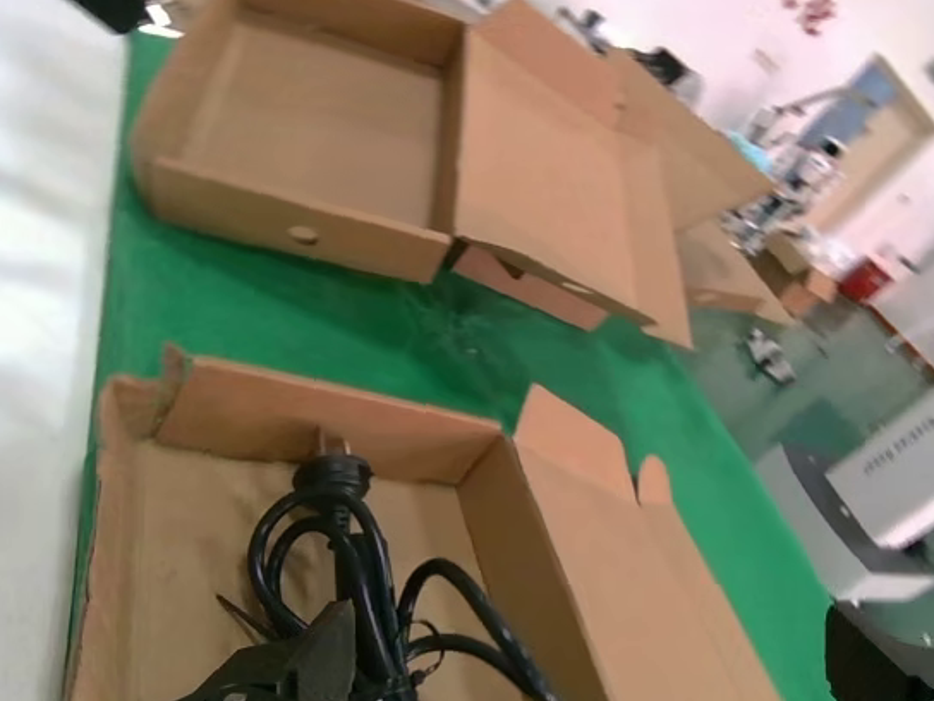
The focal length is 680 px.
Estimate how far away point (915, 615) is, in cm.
267.8
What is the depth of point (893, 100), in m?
5.48
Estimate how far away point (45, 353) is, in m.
0.31
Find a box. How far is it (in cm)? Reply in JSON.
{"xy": [332, 121], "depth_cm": 51.6}
